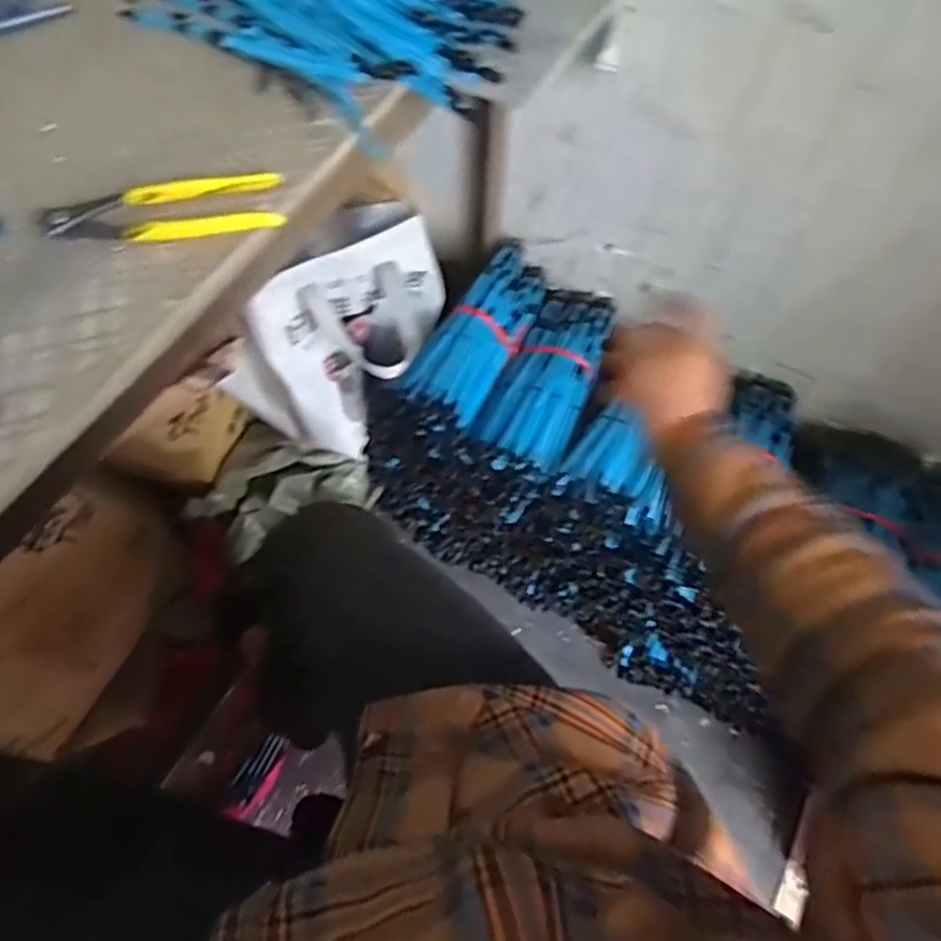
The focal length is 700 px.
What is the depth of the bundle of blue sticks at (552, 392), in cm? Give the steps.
Edge pixels: (602, 296), (508, 457)
Actual size across the line of sight ≈ 24.4 cm
Size in pixels = √((602 - 508)² + (457 - 296)²) = 186 px
Depth = focal length × actual size / size in pixels = 700 × 24.4 / 186 = 91.8 cm
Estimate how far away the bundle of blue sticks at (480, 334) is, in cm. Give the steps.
Edge pixels: (522, 247), (411, 397)
Actual size across the line of sight ≈ 24.9 cm
Size in pixels = √((522 - 411)² + (397 - 247)²) = 187 px
Depth = focal length × actual size / size in pixels = 700 × 24.9 / 187 = 93.2 cm
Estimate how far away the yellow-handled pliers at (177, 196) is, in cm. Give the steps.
Edge pixels: (38, 218), (281, 185)
Actual size across the line of sight ≈ 17.9 cm
Size in pixels = √((281 - 38)² + (218 - 185)²) = 245 px
Depth = focal length × actual size / size in pixels = 700 × 17.9 / 245 = 51.1 cm
